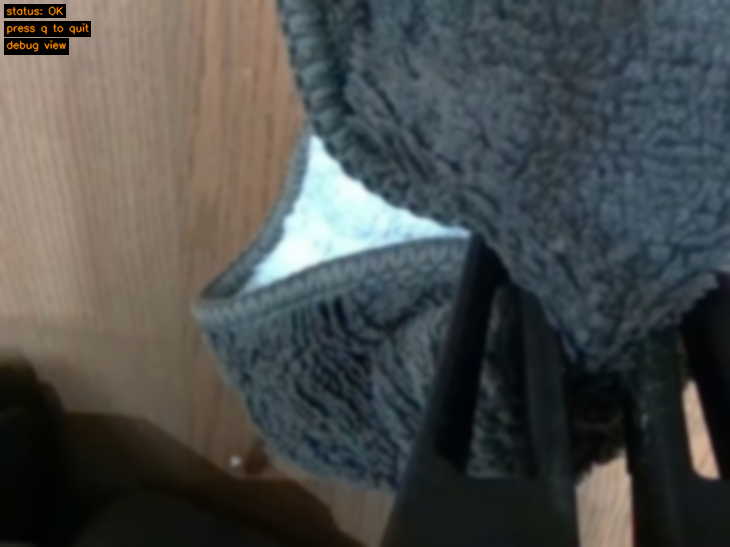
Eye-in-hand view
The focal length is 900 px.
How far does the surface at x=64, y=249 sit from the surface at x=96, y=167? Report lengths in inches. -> 2
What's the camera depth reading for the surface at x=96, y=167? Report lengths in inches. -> 19
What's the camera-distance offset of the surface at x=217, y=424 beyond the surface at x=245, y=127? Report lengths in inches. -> 3
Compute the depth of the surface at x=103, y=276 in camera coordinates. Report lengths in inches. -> 20
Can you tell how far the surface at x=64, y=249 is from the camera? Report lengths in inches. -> 20
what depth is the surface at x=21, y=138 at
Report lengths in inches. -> 19
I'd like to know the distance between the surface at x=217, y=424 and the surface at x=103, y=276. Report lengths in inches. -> 4
